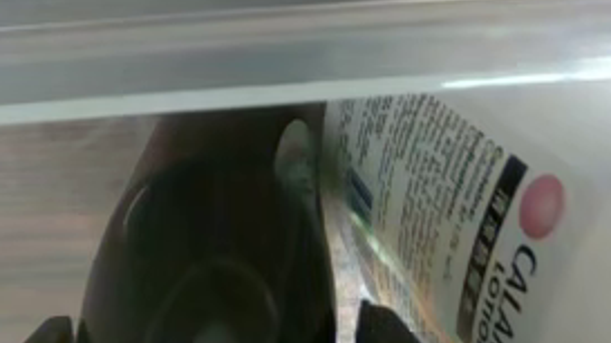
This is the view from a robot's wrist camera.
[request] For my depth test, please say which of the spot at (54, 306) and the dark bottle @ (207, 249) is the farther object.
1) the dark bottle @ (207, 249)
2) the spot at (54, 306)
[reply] 2) the spot at (54, 306)
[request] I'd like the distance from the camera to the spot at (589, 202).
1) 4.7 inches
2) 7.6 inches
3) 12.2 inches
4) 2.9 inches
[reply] 4) 2.9 inches
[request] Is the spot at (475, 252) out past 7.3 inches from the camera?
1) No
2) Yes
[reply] 1) No
